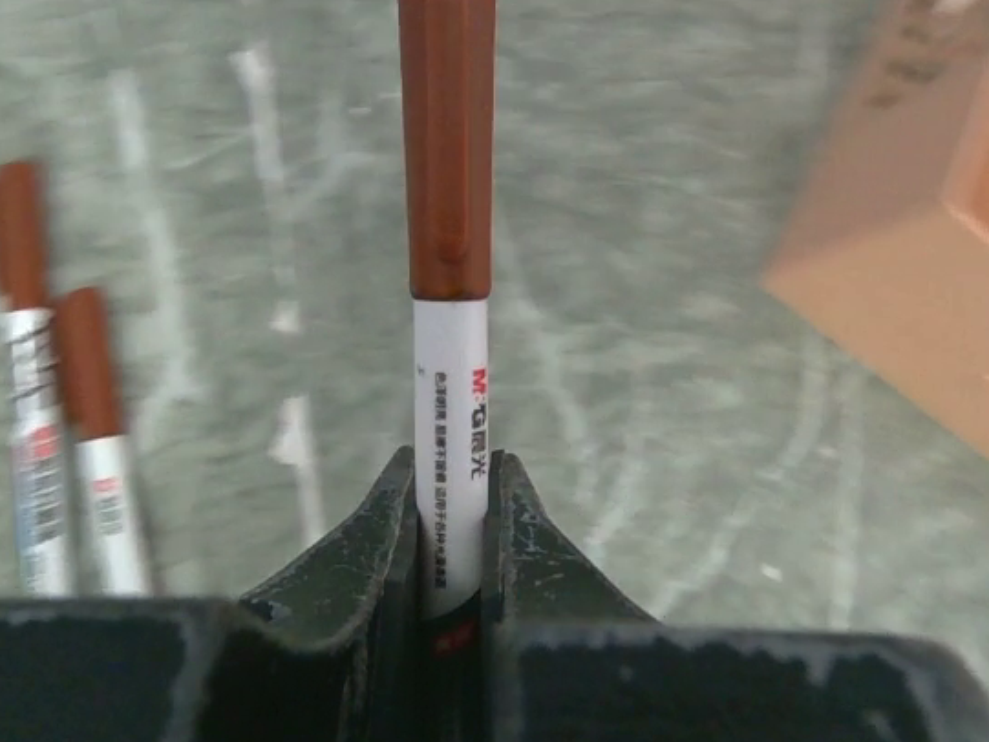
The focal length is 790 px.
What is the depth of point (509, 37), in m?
0.288
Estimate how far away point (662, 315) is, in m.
0.291
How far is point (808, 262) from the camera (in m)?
0.285
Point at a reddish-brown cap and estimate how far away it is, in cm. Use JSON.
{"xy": [446, 8], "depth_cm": 9.3}
